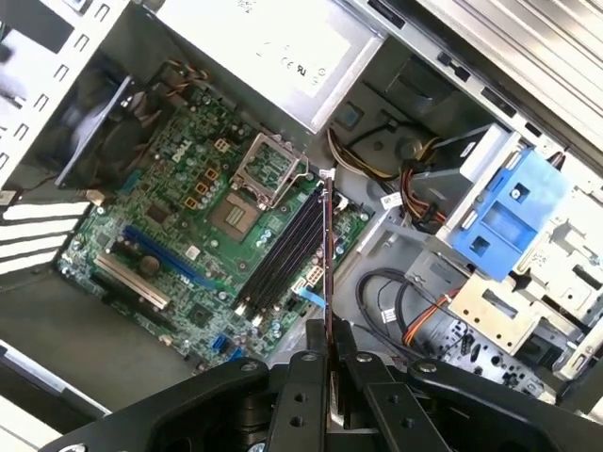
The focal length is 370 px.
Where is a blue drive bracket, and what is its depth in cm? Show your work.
Location: (522, 197)
Opposite edges: (473, 263), (547, 163)
Apparent span = √((547 - 473)² + (263 - 163)²) = 124 px
True span ≈ 8.1 cm
Distance = focal length × true span / apparent span = 370 × 8.1 / 124 = 24.2 cm
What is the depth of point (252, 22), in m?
0.240
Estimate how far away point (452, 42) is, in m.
0.231
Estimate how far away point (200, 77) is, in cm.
33.1
